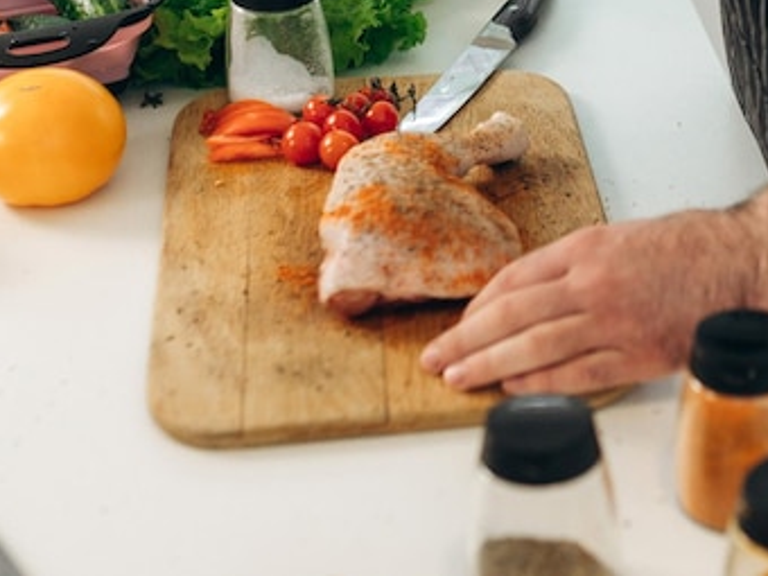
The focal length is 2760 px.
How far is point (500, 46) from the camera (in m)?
1.93
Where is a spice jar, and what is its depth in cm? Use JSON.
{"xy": [737, 407], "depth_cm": 137.6}
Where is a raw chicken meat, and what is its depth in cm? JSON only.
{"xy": [416, 217], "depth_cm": 160.9}
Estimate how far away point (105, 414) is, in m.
1.53
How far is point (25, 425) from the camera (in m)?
1.52
